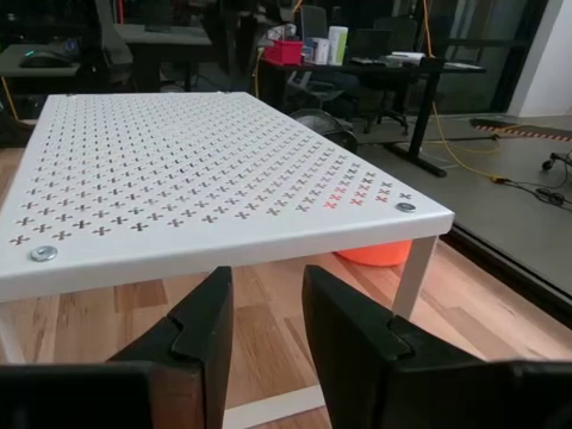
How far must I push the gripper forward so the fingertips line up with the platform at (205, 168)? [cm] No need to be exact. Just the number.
14
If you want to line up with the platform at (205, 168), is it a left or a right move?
left
